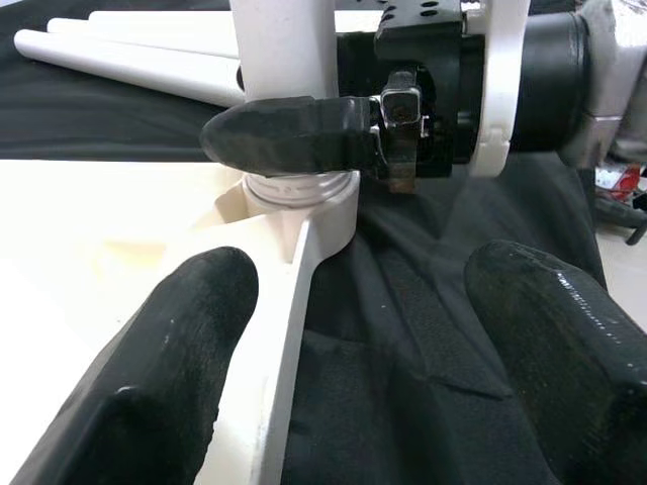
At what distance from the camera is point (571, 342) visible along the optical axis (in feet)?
0.207

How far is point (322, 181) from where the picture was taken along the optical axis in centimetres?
16.9

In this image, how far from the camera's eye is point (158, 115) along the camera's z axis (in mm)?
300

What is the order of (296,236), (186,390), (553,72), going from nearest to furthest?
(186,390) < (553,72) < (296,236)

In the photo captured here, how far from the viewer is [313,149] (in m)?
0.139

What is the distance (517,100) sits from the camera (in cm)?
13.1

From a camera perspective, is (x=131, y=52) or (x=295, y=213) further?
(x=131, y=52)

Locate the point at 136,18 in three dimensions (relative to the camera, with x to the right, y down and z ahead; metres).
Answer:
(-0.190, -0.219, 0.402)

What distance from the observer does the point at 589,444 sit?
2.37 inches

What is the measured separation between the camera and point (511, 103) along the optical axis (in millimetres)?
129

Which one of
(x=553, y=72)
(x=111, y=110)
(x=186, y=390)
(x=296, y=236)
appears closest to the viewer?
(x=186, y=390)

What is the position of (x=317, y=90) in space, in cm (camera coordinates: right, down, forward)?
(-0.5, -5.7, 15.5)

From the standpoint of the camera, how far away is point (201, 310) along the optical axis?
71mm

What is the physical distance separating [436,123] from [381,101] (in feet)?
0.076

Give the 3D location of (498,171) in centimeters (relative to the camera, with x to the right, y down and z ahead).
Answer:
(6.2, -2.6, 15.3)

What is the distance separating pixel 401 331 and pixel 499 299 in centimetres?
7.9

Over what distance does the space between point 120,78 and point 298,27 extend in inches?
10.21

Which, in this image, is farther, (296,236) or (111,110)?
(111,110)

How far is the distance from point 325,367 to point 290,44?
0.374 feet

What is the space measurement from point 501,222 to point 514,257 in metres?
0.129

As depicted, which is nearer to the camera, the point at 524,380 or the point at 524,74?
the point at 524,380

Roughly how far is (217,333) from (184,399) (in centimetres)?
1.5

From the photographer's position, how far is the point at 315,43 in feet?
0.470
